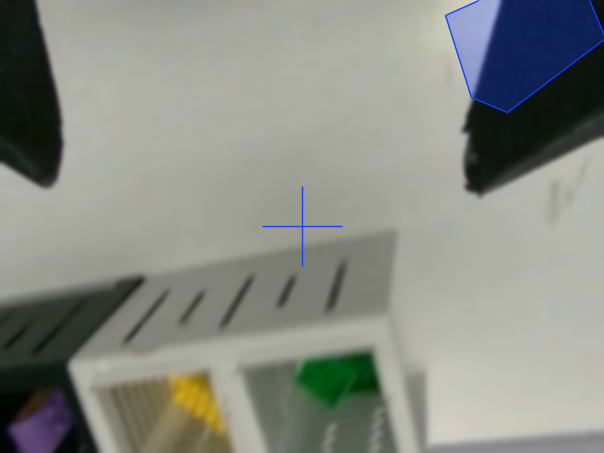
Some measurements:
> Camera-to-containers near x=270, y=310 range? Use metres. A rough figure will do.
0.40 metres
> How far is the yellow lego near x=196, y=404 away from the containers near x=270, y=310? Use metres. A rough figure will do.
0.12 metres
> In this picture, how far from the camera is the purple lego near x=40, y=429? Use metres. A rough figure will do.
0.46 metres
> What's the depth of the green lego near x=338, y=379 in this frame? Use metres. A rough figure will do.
0.45 metres
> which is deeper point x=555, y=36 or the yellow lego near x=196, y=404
the yellow lego near x=196, y=404
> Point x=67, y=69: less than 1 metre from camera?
yes
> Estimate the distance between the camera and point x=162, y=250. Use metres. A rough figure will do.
0.51 metres
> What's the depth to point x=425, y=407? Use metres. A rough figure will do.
0.45 metres
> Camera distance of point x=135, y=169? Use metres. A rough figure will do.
0.49 metres
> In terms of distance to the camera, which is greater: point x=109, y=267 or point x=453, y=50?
point x=109, y=267
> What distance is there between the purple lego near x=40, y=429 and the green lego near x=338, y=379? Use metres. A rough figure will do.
0.21 metres
